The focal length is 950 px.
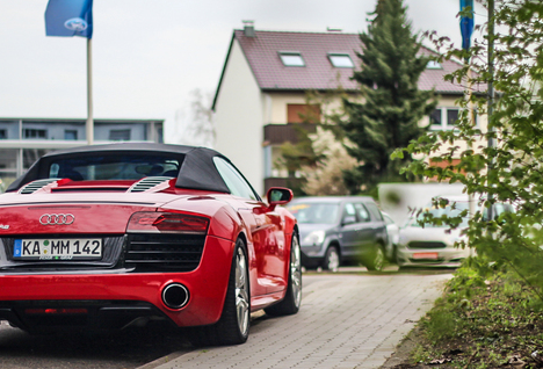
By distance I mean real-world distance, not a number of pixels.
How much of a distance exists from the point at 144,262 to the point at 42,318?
30.1 inches

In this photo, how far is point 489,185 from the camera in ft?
13.3

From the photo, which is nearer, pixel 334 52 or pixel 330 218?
pixel 330 218

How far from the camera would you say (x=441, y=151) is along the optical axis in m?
4.65

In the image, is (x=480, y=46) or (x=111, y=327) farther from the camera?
(x=111, y=327)

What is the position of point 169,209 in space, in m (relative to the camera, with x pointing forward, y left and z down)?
(6.10, 0.65, 0.16)

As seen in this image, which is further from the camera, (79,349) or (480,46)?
(79,349)

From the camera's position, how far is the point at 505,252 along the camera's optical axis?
3.06m

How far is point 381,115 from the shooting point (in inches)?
1544

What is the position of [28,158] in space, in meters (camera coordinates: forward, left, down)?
(34.85, 8.98, -0.97)

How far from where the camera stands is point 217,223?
6269 millimetres

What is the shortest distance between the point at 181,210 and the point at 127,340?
1817 mm

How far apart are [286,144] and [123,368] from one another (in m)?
41.7

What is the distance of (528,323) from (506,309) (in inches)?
34.9

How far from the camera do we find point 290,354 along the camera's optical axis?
20.4 feet

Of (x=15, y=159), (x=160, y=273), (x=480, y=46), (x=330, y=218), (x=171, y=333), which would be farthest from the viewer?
(x=15, y=159)

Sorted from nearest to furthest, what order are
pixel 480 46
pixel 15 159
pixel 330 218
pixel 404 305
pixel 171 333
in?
pixel 480 46, pixel 171 333, pixel 404 305, pixel 330 218, pixel 15 159

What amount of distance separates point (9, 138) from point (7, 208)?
2929 centimetres

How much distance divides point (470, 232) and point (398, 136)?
35.9 metres

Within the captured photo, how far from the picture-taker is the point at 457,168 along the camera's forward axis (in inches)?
170

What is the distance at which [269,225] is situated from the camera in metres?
8.13

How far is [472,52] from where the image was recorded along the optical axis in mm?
4416

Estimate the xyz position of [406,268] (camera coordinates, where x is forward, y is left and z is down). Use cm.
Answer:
(252, -36, 22)
